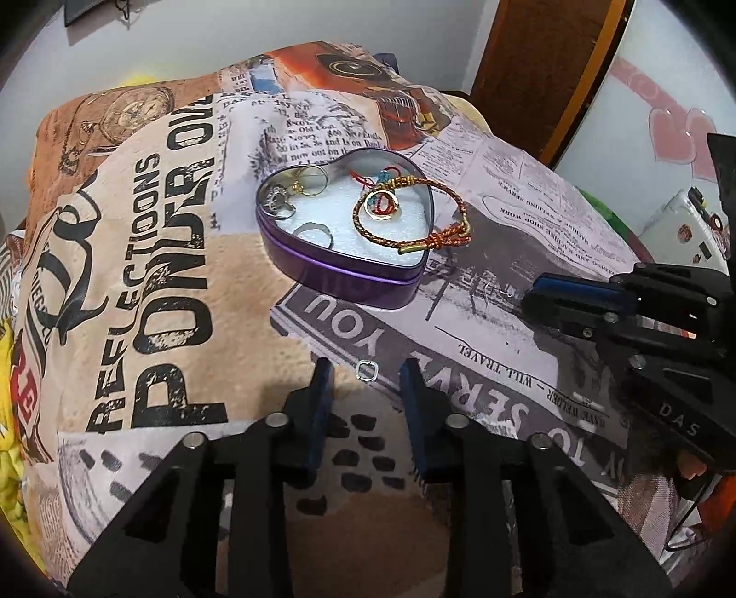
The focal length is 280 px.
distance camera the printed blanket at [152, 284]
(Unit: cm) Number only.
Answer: 10.8
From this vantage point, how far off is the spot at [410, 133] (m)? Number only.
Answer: 0.252
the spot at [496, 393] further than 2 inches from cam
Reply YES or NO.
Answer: YES
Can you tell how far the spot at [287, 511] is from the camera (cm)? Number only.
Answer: 7.3
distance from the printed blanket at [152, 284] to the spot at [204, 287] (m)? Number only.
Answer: 0.029
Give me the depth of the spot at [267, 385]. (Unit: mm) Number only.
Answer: 112
